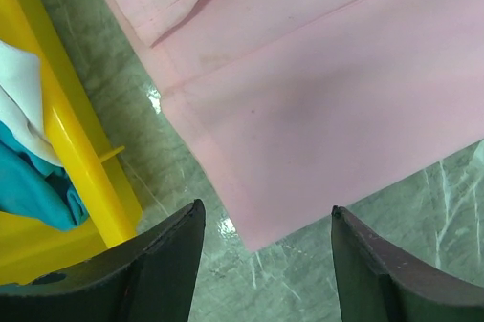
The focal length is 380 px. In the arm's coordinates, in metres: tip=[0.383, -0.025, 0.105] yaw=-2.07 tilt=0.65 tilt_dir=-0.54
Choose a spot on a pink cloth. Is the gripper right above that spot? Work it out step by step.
Pink cloth: pixel (352, 61)
Spot straight below the gripper: (269, 163)
Error right in the picture ≈ 0.051 m
Error up in the picture ≈ 0.064 m
Picture right, in the arm's axes = (cos(yaw), sin(yaw)) = (cos(-2.07), sin(-2.07)) = (-0.479, -0.878)
Picture up, in the arm's axes = (-sin(yaw), cos(yaw)) = (0.878, -0.479)
Move = error right × picture right + error up × picture up = 0.051 × (-0.479, -0.878) + 0.064 × (0.878, -0.479) = (0.032, -0.075) m
Goal = tip + move = (0.383, -0.025) + (0.032, -0.075) = (0.415, -0.100) m
Length of the move = √(0.032² + (-0.075)²) = 0.082 m
Lined up (within 0.02 m)? 0.082 ≥ 0.02, so no
